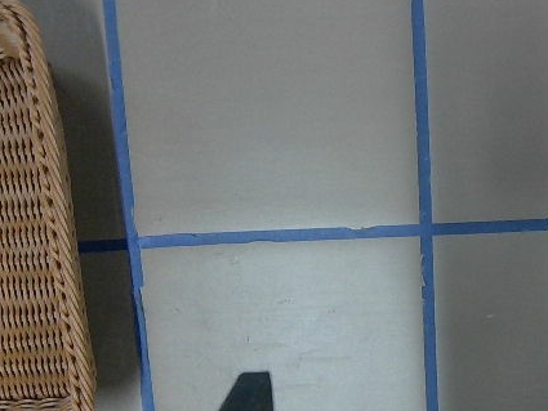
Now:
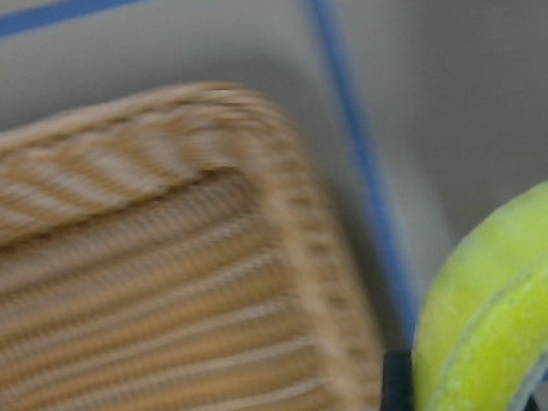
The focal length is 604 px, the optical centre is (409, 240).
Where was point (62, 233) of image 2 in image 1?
out of view
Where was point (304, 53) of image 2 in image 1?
[91, 0]
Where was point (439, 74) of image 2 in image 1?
[171, 28]
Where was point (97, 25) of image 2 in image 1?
out of view
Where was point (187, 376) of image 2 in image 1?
out of view
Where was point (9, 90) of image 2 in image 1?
out of view
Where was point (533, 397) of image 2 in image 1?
on the gripper
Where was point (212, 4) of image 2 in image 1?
out of view
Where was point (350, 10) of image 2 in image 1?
out of view
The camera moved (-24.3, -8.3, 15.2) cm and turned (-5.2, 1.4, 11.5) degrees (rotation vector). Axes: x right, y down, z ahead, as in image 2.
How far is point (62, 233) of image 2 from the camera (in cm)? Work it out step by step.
Same point in image 1: out of view, so can't triangulate
Depth ≈ 29.4 cm
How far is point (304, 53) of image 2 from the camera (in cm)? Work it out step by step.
Same point in image 1: (91, 0)
Lens distortion: small
Corrected for the turn = (91, 0) rotated by (5.2, -1.4, -11.5) degrees = (10, 5)
Disparity in x = 10 - 304 = -294 px
Pixels from centre = 10 - 409 = -399 px
Depth = (focal length · move right - pixels from centre · move ahead) / disparity = (604 · (-24.3) - (-399) · 15.2) / (-294) = (-14677.2 - (-6064.8)) / (-294) = -8612.4 / (-294) = 29.3 cm
